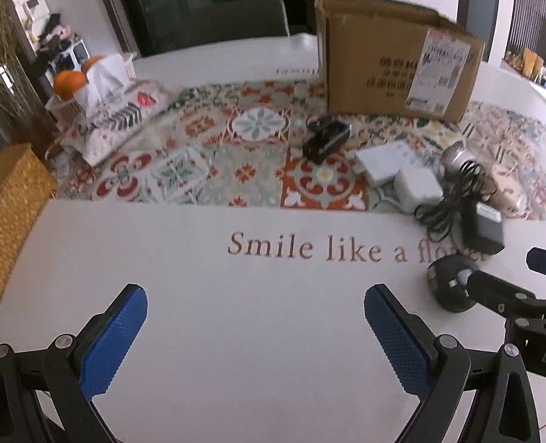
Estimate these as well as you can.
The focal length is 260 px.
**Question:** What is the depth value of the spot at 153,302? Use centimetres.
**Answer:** Estimated at 23.0 cm.

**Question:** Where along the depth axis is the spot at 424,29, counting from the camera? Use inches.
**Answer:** Close to 8.8 in.

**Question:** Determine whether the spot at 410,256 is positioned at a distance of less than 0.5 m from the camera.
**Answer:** Yes

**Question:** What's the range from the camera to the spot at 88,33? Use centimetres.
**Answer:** Depth: 117.1 cm.

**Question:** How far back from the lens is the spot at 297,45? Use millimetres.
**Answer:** 555 mm, roughly.

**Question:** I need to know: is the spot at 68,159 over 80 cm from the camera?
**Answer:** No

